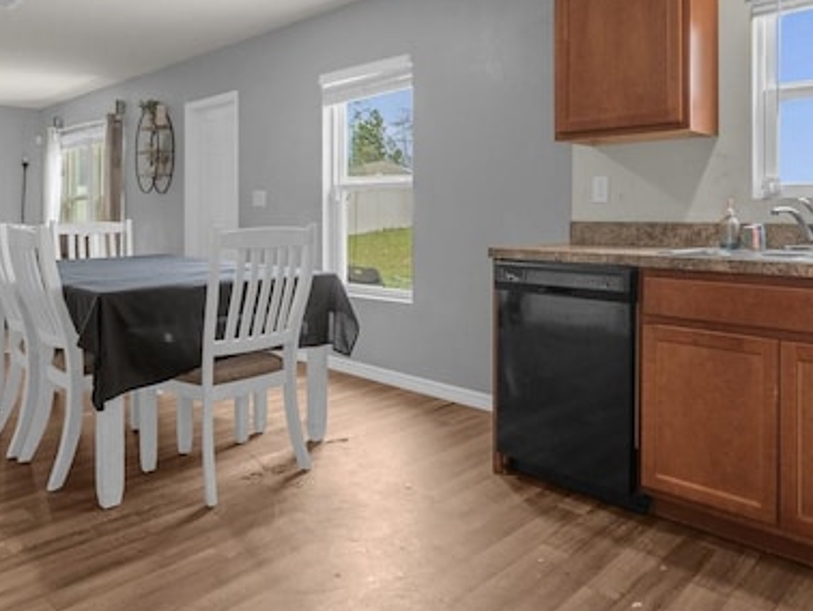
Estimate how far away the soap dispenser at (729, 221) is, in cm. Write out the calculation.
Opposite edges: (731, 199), (728, 250)
Physical size ≈ 18.9 cm
Size in the image = √((731 − 728)² + (250 − 199)²) = 51 px
Focal length ≈ 690 px
Depth = focal length × physical size / size in the image = 690 × 18.9 / 51 = 255.7 cm
